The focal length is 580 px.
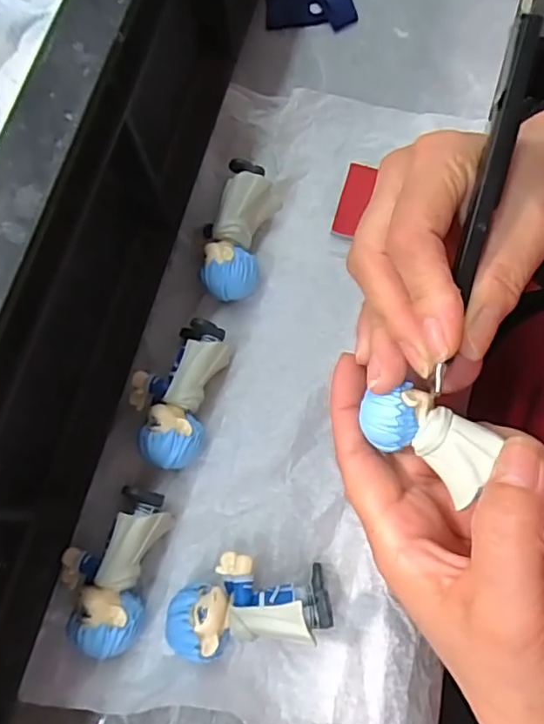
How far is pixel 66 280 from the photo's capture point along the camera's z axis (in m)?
0.235

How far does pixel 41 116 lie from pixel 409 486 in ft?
0.565

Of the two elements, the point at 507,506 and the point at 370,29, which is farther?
the point at 370,29

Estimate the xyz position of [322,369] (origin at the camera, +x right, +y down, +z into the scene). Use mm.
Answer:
(22, 3, 252)

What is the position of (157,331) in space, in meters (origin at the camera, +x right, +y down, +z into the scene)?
(-0.052, -0.014, 0.272)

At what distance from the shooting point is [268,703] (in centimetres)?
22.3

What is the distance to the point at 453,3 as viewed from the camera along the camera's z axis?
1.024 feet

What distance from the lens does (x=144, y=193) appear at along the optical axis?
0.815 ft

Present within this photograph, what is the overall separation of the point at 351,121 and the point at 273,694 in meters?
0.266

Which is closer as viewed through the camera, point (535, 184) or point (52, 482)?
point (535, 184)

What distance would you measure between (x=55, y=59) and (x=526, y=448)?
0.183m

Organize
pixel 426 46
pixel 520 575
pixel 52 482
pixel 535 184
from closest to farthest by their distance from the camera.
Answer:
pixel 520 575, pixel 535 184, pixel 52 482, pixel 426 46

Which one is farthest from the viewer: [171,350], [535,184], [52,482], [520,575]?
[171,350]

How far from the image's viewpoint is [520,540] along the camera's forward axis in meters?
0.161

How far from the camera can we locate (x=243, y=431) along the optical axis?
0.251 meters

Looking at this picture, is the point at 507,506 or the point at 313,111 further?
the point at 313,111

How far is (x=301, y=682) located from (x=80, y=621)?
87 mm

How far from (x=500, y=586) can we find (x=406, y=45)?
279 millimetres

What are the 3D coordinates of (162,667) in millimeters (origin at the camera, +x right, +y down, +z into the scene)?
(-41, 117, 226)

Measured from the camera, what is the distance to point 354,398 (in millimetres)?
223

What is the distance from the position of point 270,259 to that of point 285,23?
0.470 feet

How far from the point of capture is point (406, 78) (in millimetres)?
304

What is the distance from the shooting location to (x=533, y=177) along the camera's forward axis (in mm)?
213
